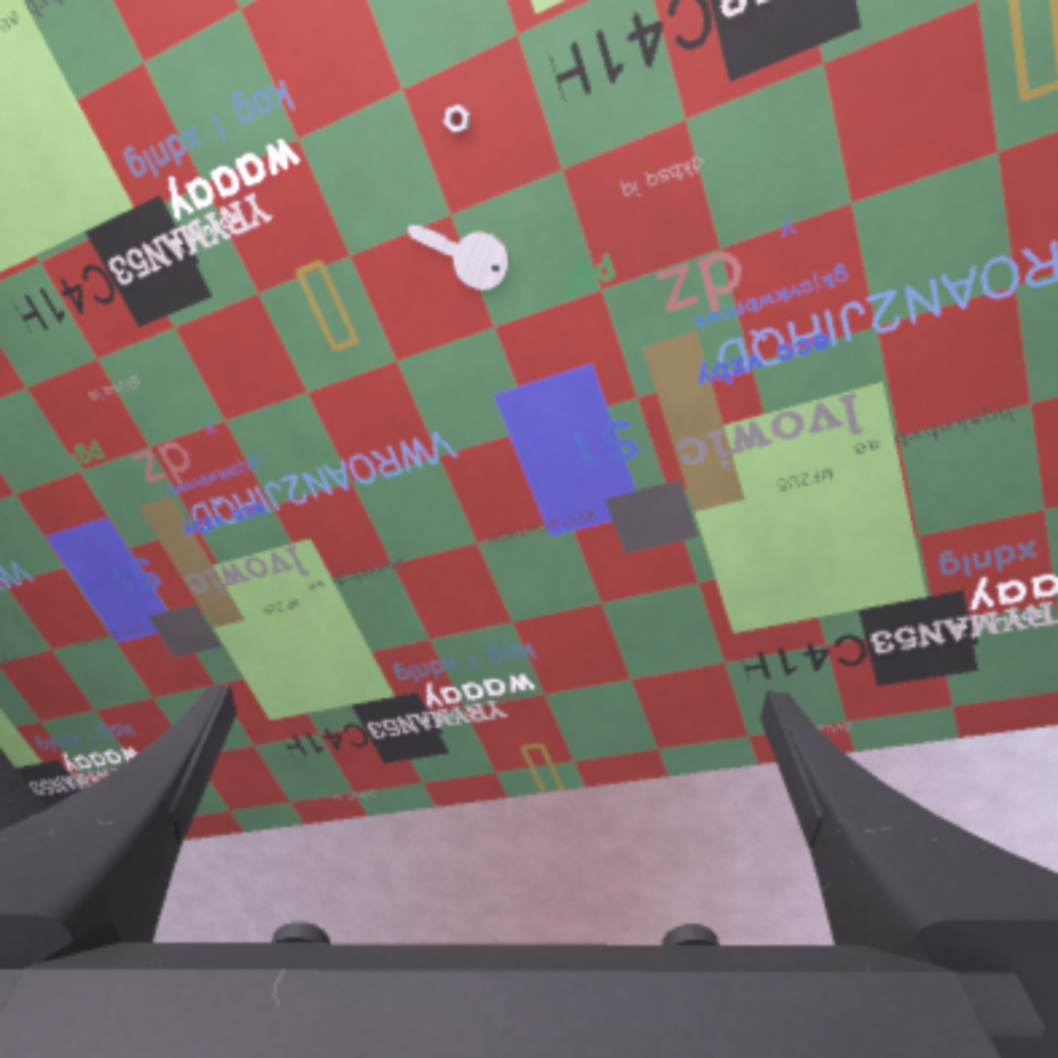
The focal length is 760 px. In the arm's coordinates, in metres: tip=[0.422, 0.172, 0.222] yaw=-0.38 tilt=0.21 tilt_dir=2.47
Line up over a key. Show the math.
Key: pixel (471, 256)
Going straight down, the gripper lands at: (620, 306)
Gap right in the image: about -0.072 m
Gap up in the image: about 0.020 m
Image right, in the arm's axes = (cos(yaw), sin(yaw)) = (cos(-0.38), sin(-0.38)) = (0.929, -0.371)
Image up, in the arm's axes = (-sin(yaw), cos(yaw)) = (0.371, 0.929)
Move = gap right * image right + gap up * image up = -0.072 * (0.929, -0.371) + 0.020 * (0.371, 0.929) = (-0.059, 0.045) m
Goal = tip + move = (0.422, 0.172) + (-0.059, 0.045) = (0.363, 0.217) m
Length of the move = sqrt((-0.059)^2 + 0.045^2) = 0.074 m
Lined up to begin with (within 0.02 m)? 0.074 >= 0.02, so no
